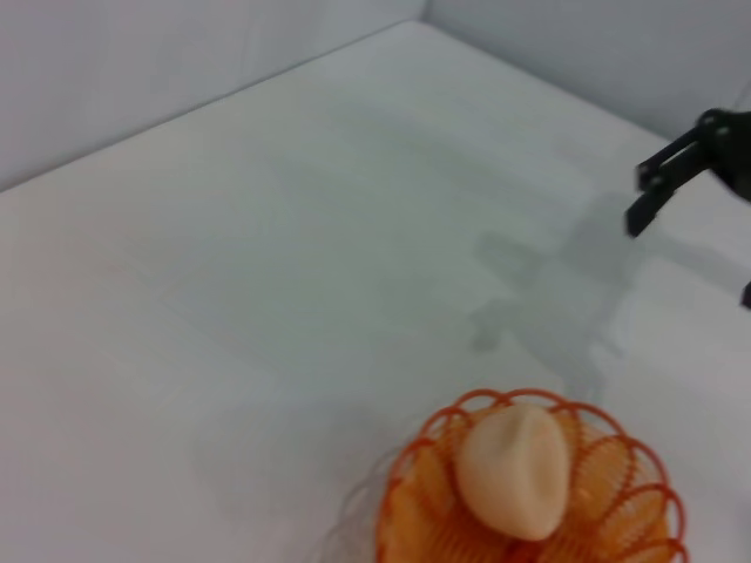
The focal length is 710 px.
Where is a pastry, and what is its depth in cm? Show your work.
Pixel: (514, 468)
Edge pixels: (455, 472), (569, 472)
Size in pixels = 569 − 455 = 114 px
True size ≈ 5.2 cm
Depth = focal length × true size ÷ size in pixels = 710 × 5.2 ÷ 114 = 32.4 cm
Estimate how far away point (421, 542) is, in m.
0.336
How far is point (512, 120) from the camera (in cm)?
75.9
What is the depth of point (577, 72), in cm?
84.7
